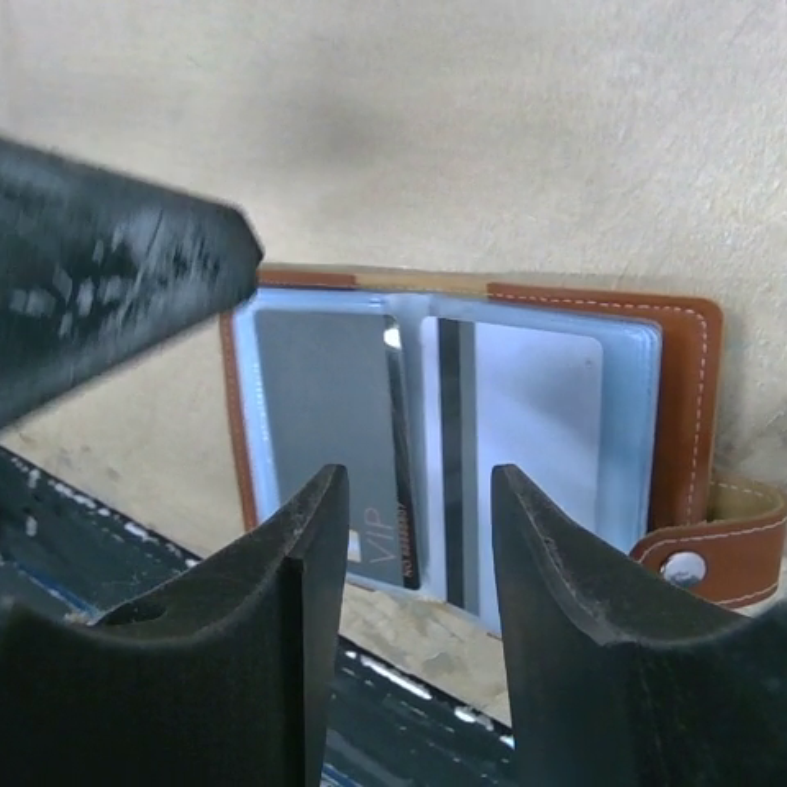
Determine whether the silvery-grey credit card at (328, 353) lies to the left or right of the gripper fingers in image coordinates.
left

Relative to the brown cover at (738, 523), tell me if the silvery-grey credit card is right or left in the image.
left

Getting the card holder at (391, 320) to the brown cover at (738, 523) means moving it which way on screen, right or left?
right

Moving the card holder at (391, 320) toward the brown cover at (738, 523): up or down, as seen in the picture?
down

